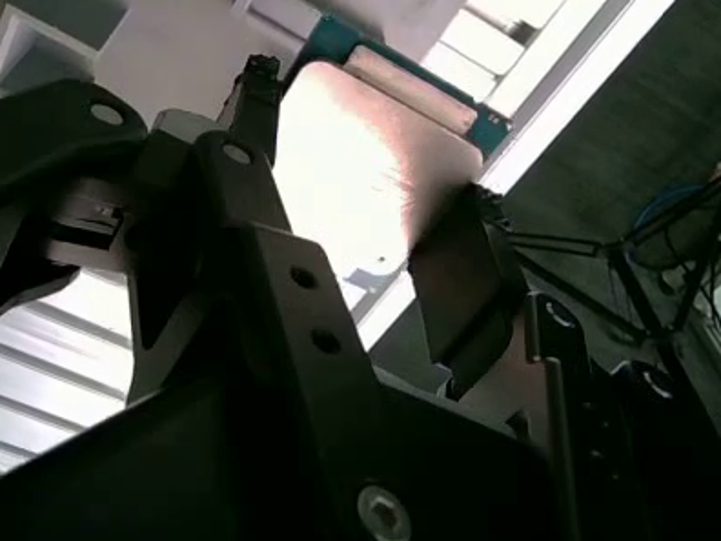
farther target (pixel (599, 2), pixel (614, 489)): Pixel (599, 2)
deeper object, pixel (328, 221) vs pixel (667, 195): Pixel (667, 195)
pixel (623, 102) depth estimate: 123 centimetres
